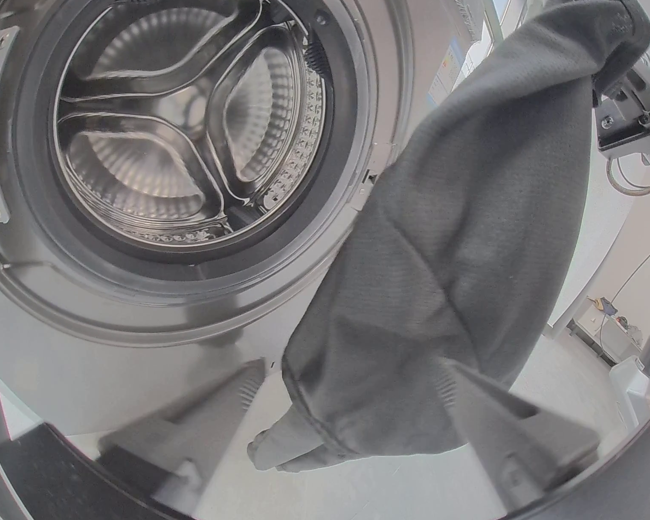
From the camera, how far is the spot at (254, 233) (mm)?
304 millimetres
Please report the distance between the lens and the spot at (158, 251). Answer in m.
0.228 metres
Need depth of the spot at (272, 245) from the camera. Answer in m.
0.286 metres
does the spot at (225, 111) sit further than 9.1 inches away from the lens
yes
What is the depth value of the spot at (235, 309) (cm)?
27.5 centimetres
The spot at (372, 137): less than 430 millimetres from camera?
yes
